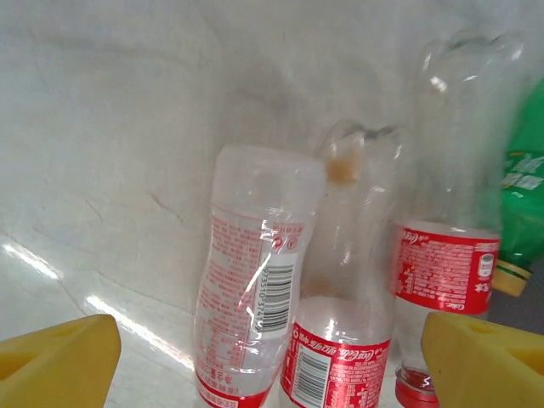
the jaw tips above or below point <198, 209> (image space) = below
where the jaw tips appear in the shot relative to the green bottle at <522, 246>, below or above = below
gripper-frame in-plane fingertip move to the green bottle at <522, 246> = right 0.173m, down 0.051m
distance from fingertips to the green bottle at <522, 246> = 0.217m
